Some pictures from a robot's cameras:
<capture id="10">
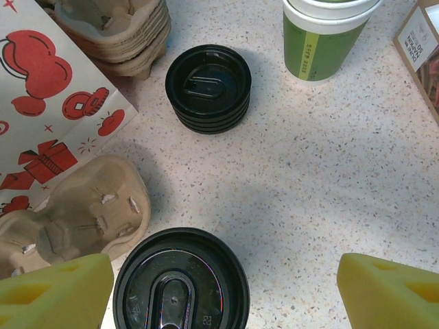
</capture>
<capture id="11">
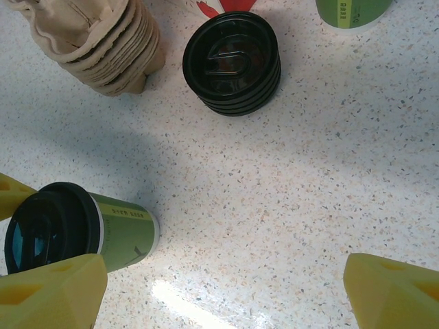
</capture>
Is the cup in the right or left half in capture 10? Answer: Right.
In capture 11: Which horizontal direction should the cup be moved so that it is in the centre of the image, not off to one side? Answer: Right.
